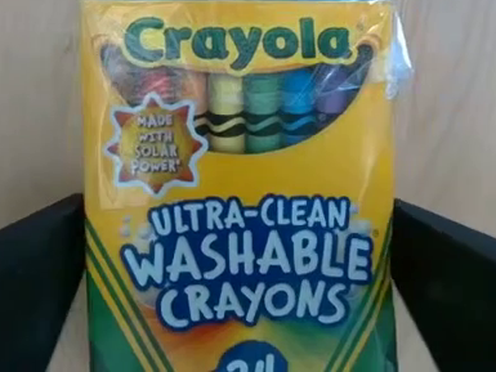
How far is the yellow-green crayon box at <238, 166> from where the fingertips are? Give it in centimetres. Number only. 2.8
